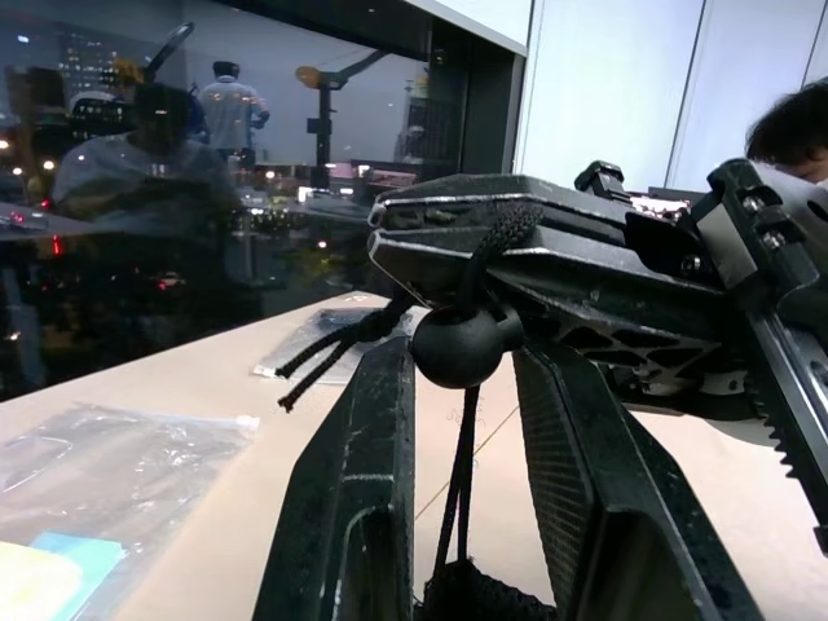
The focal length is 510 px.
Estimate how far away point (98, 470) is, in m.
0.36
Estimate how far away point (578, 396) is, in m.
0.07
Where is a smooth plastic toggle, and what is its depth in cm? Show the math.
Location: (461, 346)
Opposite edges: (465, 320), (468, 387)
Size in pixels = √((468 - 465)² + (387 - 320)²) = 67 px
True size ≈ 1.2 cm
Distance = focal length × true size / size in pixels = 510 × 1.2 / 67 = 9.1 cm
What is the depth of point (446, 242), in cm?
9.4
